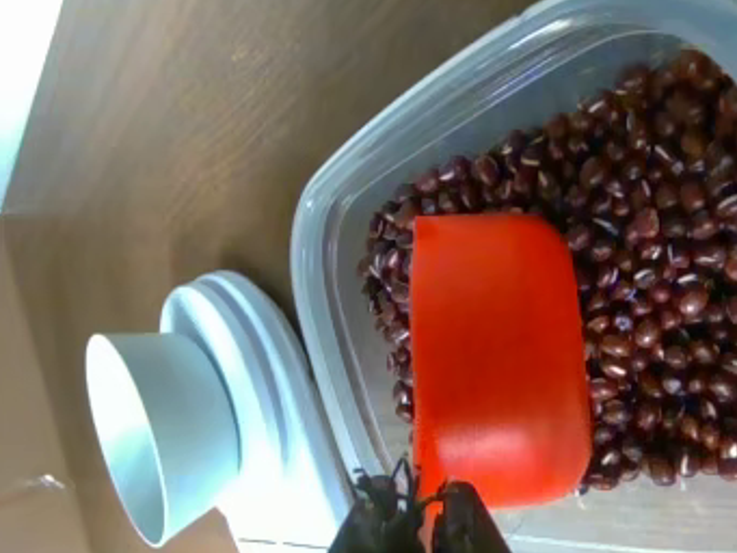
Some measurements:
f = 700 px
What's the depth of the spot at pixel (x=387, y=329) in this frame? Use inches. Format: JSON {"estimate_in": 9}
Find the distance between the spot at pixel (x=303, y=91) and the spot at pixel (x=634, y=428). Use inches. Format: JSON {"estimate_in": 10}
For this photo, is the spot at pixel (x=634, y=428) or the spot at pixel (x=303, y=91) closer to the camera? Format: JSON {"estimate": "spot at pixel (x=634, y=428)"}
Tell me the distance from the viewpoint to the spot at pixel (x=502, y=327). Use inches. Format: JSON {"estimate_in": 5}
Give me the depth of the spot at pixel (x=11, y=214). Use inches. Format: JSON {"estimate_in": 42}
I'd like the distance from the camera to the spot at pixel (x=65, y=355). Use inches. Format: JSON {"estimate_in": 38}
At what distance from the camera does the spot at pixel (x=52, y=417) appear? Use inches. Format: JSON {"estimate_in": 45}
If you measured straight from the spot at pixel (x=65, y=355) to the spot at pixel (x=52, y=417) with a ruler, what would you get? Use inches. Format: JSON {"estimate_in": 9}
